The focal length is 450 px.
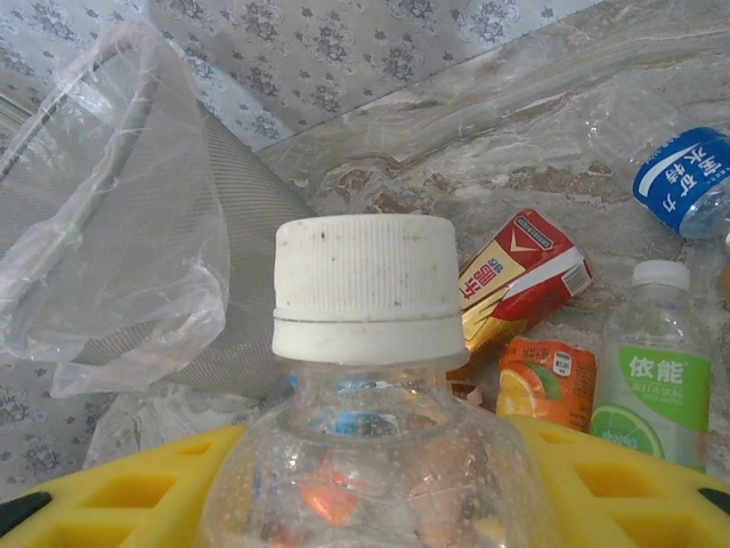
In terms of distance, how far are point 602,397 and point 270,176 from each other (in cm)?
30.8

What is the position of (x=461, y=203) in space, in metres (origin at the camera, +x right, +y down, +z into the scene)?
(0.096, -0.072, 0.452)

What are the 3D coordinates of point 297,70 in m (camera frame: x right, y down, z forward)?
(-0.090, -0.266, 0.576)

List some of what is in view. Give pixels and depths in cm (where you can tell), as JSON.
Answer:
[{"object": "green-label bottle", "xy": [656, 387], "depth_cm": 25.0}, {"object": "white-capped clear bottle", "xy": [367, 298]}, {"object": "blue-label bottle", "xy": [683, 170], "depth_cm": 28.4}]

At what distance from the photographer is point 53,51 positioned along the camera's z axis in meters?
0.590

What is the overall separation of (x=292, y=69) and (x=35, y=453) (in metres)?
0.653

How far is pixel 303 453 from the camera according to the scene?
70 millimetres

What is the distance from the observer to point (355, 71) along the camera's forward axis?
569mm

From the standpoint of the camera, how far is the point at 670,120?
12.03 inches

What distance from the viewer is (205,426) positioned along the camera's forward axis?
20.59 inches

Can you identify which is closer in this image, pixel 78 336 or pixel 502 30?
pixel 78 336

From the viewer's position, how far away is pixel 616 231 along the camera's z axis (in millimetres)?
355

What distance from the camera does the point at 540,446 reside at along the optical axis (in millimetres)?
76

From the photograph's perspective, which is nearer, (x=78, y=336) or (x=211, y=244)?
(x=78, y=336)

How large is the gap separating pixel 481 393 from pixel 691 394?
0.464ft

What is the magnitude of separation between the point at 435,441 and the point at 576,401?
0.242m

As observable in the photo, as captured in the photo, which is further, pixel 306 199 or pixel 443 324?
pixel 306 199

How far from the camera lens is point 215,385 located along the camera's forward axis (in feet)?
1.336
